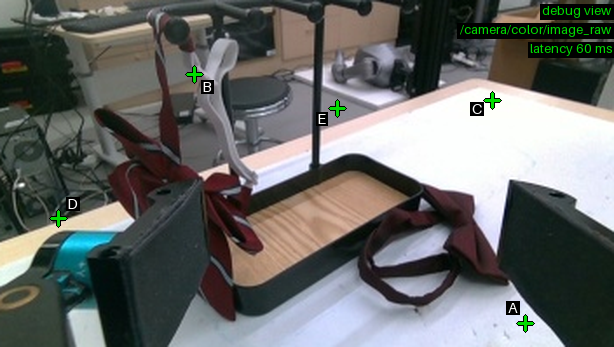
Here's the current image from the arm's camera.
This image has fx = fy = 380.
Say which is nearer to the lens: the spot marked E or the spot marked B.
The spot marked B
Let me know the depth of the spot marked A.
0.25m
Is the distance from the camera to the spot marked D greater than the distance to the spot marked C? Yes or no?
Yes
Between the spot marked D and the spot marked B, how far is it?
1.48m
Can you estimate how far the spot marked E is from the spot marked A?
2.10m
